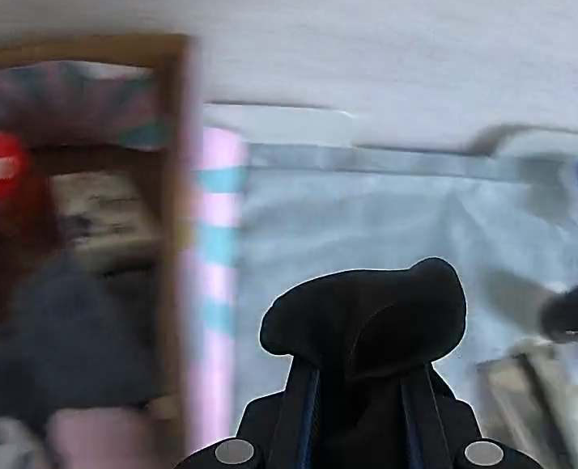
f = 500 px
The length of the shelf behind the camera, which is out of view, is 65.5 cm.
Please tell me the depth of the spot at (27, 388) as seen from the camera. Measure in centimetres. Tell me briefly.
Estimated at 20.8 cm.
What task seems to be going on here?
The gripper seems to be moving a black item into or out of the box.
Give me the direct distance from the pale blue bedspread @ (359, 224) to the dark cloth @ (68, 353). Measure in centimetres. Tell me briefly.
Somewhere around 18.5 cm.
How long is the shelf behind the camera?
65.5 cm
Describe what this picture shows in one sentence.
A black gripper with a soft-looking black item at its tips is above a pale blue cloth, beside an open brown box of assorted things with a pink and teal patterned edge.
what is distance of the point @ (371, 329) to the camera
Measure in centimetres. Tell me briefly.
Close to 10.4 cm.
